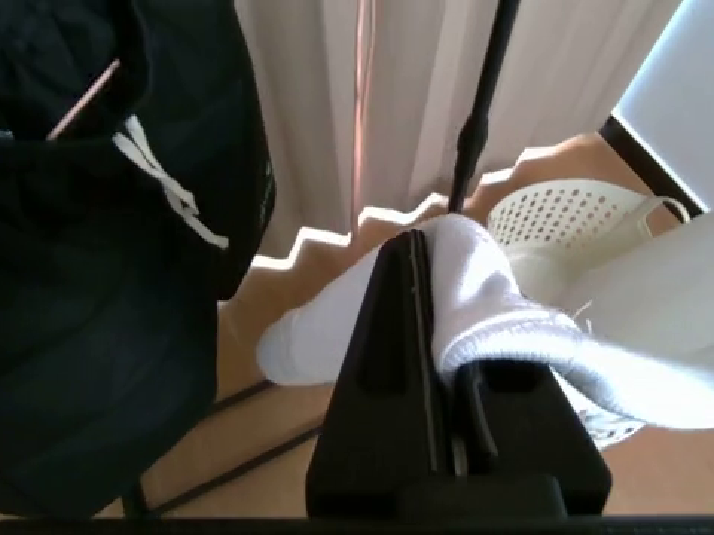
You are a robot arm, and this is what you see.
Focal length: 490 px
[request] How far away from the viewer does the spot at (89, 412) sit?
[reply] Approximately 0.471 meters
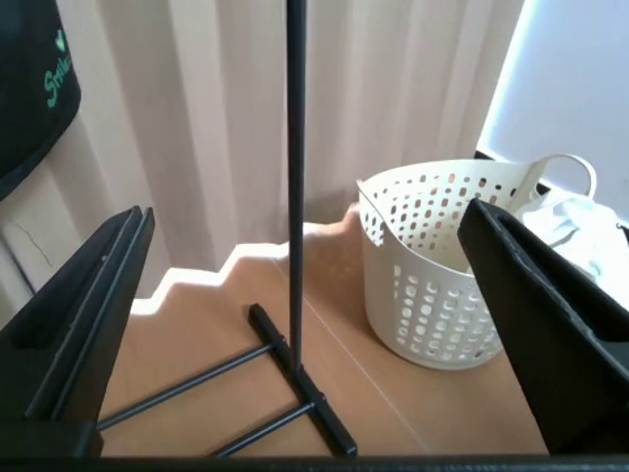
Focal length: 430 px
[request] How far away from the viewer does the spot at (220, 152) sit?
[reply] Approximately 0.999 meters
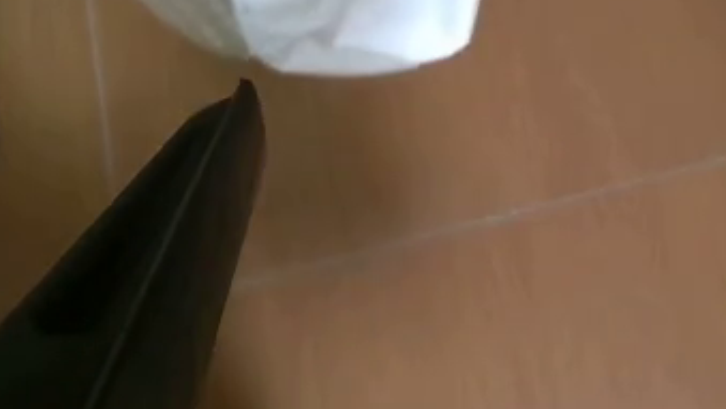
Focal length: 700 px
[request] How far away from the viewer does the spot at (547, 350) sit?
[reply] Approximately 0.716 meters
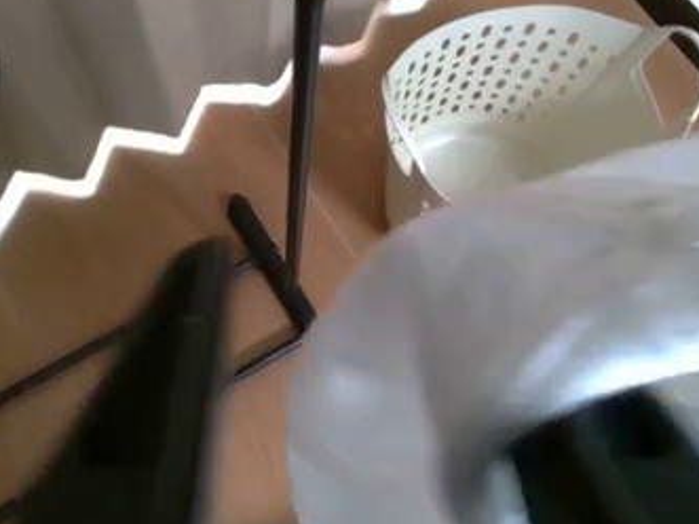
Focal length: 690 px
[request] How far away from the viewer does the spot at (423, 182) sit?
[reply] Approximately 0.947 meters
